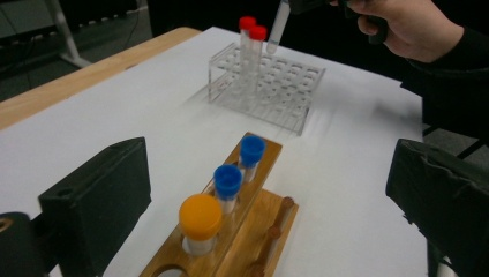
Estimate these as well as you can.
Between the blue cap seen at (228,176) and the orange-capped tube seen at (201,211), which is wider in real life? The orange-capped tube.
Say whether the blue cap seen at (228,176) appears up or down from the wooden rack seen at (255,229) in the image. Up.
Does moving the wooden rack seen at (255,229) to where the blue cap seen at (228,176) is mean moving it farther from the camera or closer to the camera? Closer.
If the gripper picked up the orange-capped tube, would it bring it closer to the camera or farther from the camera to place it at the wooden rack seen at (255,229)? Farther.
